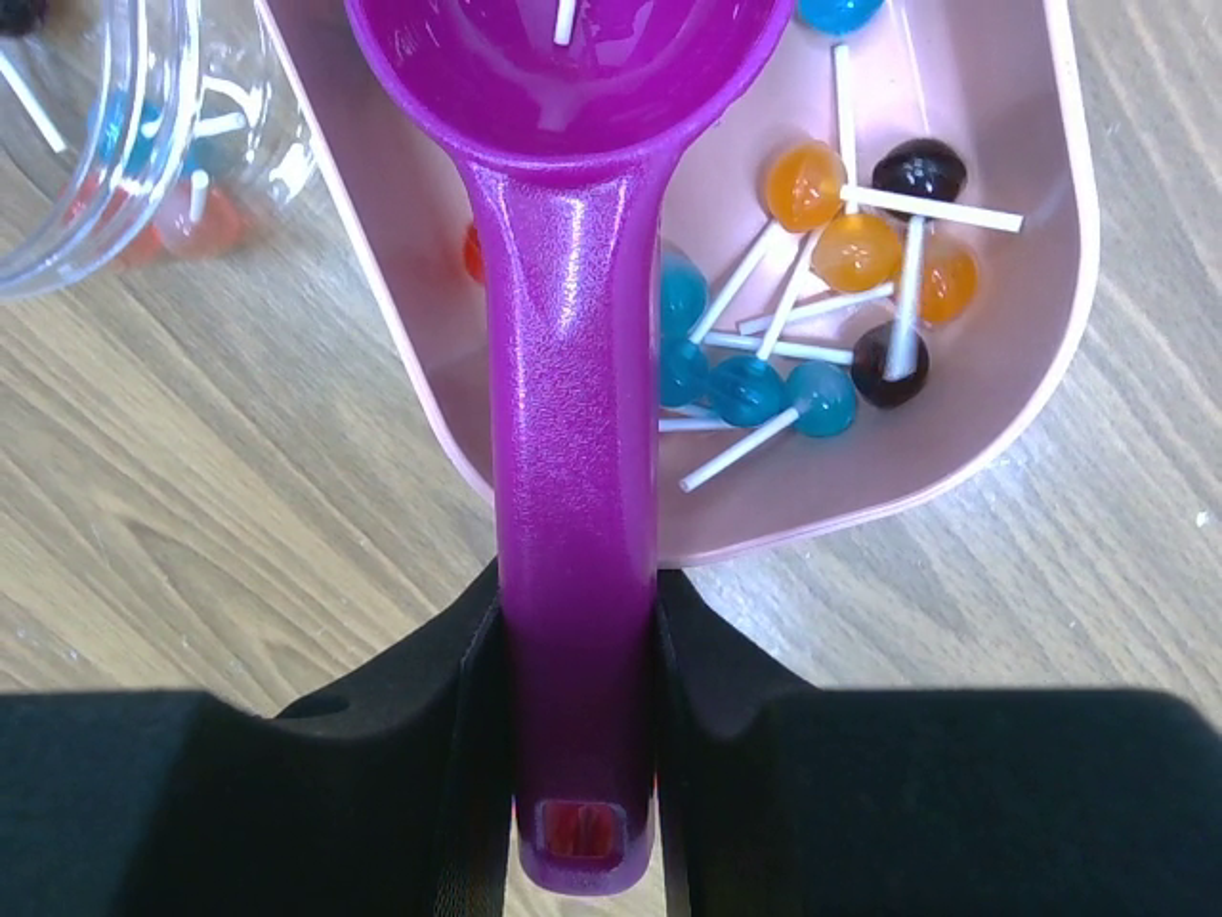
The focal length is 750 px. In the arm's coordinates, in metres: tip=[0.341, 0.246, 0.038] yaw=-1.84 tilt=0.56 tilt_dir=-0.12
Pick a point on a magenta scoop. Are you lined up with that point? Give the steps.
Magenta scoop: pixel (569, 383)
Going straight down, the gripper lands at: (585, 561)
Gap right in the image ~ 0.004 m
Gap up in the image ~ 0.045 m
Image right, in the arm's axes = (cos(yaw), sin(yaw)) = (cos(-1.84), sin(-1.84)) = (-0.266, -0.964)
Image up, in the arm's axes = (-sin(yaw), cos(yaw)) = (0.964, -0.266)
Move = gap right * image right + gap up * image up = 0.004 * (-0.266, -0.964) + 0.045 * (0.964, -0.266) = (0.042, -0.016) m
Target = tip + move = (0.341, 0.246) + (0.042, -0.016) = (0.383, 0.230) m
Length of the move = sqrt(0.042**2 + (-0.016)**2) = 0.045 m
Lined up (within 0.02 m)? 0.045 >= 0.02, so no
